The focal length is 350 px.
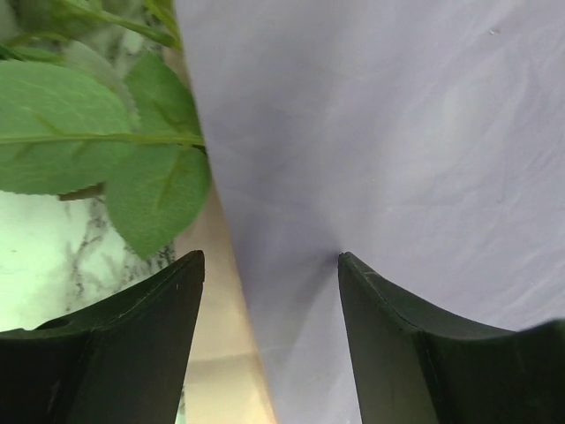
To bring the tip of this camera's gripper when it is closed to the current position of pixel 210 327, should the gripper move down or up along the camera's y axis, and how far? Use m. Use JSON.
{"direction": "down", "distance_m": 0.037}

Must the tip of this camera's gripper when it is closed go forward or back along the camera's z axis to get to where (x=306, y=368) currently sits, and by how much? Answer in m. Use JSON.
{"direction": "forward", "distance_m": 0.047}

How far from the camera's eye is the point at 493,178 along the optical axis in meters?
0.168

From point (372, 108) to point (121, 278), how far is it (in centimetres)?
13.5

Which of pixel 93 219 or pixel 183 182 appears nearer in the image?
pixel 183 182

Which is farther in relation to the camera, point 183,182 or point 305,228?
point 305,228

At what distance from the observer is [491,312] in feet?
0.627

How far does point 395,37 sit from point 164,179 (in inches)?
4.27

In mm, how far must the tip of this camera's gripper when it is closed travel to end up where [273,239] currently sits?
13

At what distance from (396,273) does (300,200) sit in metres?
0.065

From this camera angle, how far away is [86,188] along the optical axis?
0.104 m

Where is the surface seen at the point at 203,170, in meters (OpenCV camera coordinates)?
(-0.026, -0.015, 0.111)

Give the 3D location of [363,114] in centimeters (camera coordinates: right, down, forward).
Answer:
(3.4, -4.4, 14.8)

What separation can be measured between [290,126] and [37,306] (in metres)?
0.137

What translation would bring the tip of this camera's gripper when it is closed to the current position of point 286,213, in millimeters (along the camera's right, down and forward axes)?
(7, -20, 6)

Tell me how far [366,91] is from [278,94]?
0.125 feet

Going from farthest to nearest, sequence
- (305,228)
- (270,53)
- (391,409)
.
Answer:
1. (305,228)
2. (270,53)
3. (391,409)

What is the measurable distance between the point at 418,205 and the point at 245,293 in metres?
0.095

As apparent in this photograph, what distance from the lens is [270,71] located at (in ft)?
0.437

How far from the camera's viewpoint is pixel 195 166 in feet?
0.356

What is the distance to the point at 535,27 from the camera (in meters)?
0.149

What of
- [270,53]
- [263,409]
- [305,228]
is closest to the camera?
[270,53]

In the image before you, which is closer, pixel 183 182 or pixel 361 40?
pixel 183 182

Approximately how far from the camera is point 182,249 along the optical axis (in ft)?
0.518

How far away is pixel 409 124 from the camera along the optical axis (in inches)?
6.03

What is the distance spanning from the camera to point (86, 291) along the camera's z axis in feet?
0.510

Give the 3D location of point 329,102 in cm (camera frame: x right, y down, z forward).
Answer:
(1.9, -4.7, 14.3)
